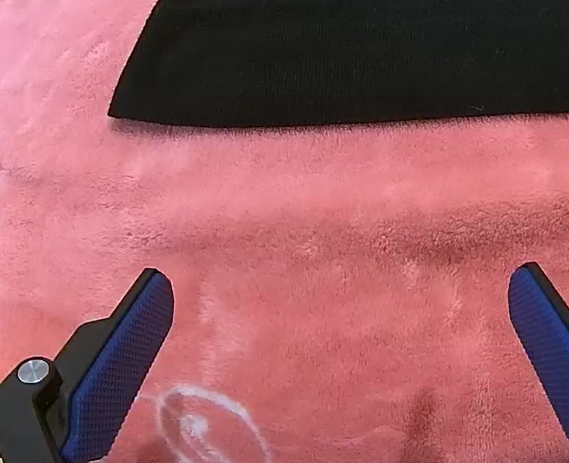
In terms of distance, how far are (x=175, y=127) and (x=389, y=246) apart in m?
0.115

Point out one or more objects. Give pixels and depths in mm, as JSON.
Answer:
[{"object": "pink plush blanket", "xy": [343, 215], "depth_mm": 182}]

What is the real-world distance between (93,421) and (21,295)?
6.76 inches

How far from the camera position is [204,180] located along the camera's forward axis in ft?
0.662

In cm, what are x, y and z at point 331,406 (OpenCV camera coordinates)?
(1.6, 6.6, 16.4)

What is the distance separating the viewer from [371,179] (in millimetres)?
183

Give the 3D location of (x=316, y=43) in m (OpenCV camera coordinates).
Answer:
(0.014, -0.088, 0.206)

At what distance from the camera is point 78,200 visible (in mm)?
221

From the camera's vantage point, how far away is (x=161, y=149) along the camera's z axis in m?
0.213

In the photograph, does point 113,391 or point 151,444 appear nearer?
point 113,391

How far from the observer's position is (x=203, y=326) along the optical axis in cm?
18.5

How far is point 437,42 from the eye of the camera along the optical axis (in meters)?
0.192

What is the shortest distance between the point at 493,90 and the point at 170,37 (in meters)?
0.166

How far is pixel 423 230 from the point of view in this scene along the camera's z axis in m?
0.173

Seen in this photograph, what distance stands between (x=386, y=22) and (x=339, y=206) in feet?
0.309

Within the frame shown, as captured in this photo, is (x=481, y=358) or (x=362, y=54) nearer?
(x=481, y=358)

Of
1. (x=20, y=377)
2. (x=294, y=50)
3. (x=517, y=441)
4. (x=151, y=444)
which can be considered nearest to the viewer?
(x=20, y=377)

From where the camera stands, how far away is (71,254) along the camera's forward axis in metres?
0.212
